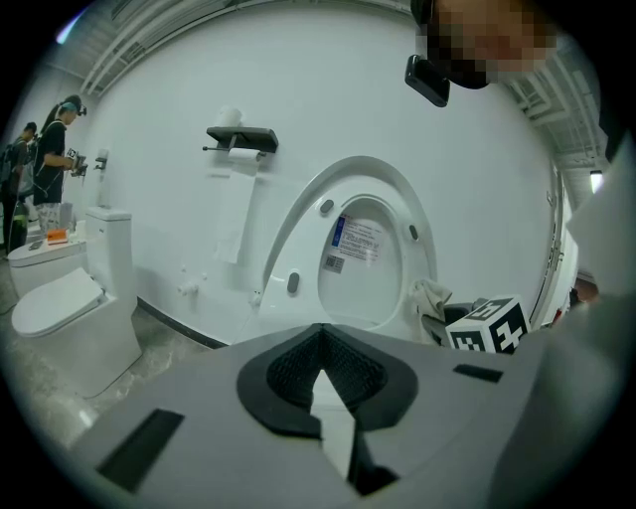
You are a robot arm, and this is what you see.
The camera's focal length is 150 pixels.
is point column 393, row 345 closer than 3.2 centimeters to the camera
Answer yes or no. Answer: no
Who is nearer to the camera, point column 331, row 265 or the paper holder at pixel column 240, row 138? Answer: point column 331, row 265
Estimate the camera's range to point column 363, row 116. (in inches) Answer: 18.2 inches
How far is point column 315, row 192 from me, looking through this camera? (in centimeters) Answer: 35.2 centimeters
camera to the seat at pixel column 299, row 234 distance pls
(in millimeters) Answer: 304 millimeters
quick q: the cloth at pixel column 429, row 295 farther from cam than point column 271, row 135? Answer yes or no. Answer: no
